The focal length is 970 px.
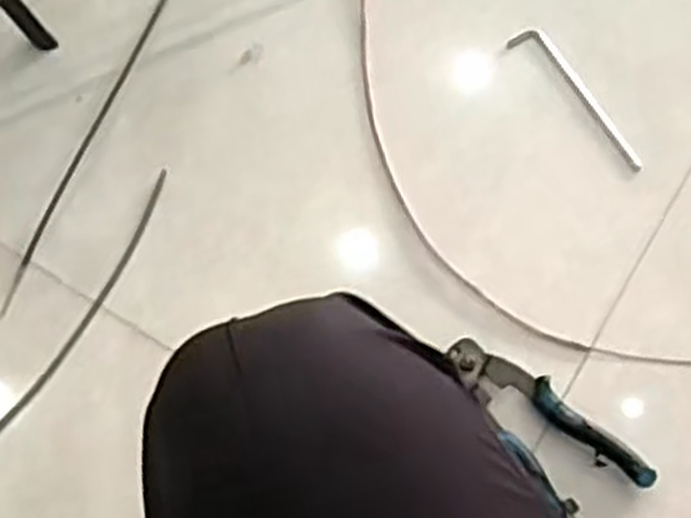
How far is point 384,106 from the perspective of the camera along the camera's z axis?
880 millimetres

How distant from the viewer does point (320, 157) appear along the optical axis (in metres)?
0.875

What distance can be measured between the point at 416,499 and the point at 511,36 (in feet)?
1.954

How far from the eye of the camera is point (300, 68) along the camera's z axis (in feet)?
2.962

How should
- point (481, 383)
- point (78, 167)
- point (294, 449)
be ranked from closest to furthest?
point (294, 449)
point (481, 383)
point (78, 167)

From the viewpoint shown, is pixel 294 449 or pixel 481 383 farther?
pixel 481 383

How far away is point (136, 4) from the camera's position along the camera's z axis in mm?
928

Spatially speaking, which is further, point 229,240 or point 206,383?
point 229,240

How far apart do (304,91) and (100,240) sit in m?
0.227

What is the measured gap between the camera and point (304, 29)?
91.3 cm

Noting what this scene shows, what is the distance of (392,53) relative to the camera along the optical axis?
2.937ft

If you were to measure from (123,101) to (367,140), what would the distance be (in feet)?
0.744

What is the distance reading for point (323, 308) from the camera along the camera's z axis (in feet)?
1.550

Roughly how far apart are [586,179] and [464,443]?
18.90 inches

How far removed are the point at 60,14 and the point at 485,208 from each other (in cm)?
43.4

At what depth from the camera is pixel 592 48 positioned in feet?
2.940

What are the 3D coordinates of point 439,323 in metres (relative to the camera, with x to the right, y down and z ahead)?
(0.078, 0.054, 0.809)

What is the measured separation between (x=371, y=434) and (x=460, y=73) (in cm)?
54.2

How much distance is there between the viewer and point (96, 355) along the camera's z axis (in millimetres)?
819

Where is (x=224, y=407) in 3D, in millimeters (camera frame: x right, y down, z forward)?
(-53, 64, 425)

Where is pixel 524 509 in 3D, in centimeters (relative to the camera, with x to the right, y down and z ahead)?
(7.7, 10.8, 41.9)

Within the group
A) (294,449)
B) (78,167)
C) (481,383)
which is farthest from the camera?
(78,167)
